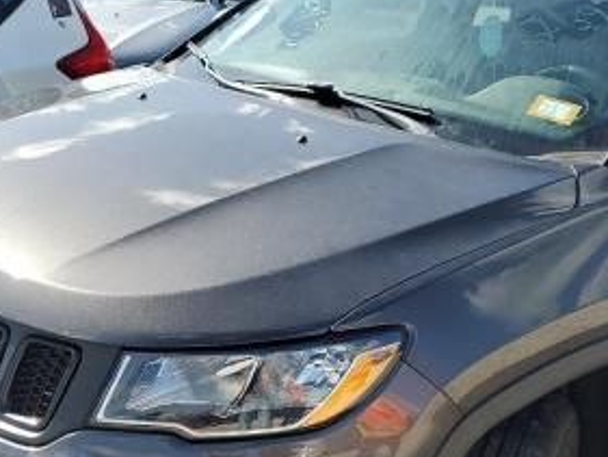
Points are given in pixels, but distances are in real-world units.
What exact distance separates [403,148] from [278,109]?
0.43 metres

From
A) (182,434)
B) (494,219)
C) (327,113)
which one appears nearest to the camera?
(182,434)

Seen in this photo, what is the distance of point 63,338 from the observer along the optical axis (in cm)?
180

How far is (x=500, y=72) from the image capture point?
2.71m

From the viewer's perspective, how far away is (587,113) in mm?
2511

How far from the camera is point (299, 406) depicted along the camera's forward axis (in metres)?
1.75

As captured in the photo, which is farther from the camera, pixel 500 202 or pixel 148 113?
pixel 148 113

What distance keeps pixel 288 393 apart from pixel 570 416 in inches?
28.9

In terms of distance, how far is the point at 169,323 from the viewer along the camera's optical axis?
1768mm

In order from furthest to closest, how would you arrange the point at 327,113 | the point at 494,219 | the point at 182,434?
the point at 327,113
the point at 494,219
the point at 182,434

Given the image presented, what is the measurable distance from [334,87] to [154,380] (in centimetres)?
126

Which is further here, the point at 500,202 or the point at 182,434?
the point at 500,202

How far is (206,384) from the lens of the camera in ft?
5.76

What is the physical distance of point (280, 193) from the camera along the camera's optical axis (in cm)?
214

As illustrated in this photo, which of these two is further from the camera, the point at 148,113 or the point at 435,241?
the point at 148,113

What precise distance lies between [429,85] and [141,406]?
1332 mm

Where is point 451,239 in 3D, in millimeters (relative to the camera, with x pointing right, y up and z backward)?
(284, -21, -1998)

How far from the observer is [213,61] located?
320cm

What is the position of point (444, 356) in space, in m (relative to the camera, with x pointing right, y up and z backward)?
(0.25, -0.22, -1.82)

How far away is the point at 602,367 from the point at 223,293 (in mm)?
870

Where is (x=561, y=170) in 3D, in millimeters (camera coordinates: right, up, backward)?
(577, 131, -2310)

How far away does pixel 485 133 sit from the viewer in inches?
99.0

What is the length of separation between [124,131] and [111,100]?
32 cm
